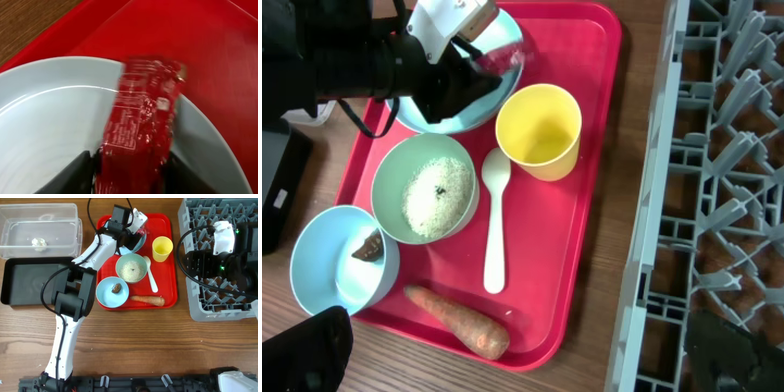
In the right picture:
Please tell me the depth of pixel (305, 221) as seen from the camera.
Around 446 millimeters.
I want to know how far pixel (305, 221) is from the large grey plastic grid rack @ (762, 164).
517 millimeters
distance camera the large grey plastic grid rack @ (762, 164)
About 323 millimeters.
